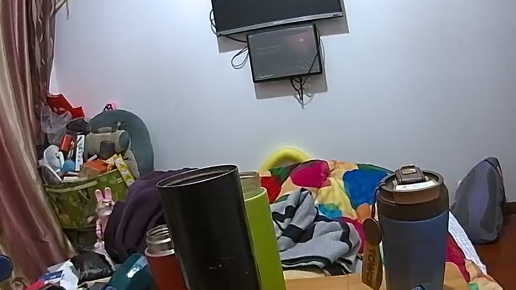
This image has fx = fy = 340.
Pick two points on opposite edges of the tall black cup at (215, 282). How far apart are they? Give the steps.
Real span ≈ 5.4 cm
Edge pixels: (189, 288), (257, 274)
Apparent span = √((257 - 189)² + (288 - 274)²) = 69 px
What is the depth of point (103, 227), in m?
1.35
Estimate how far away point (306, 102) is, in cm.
191.3
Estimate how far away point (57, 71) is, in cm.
215.0
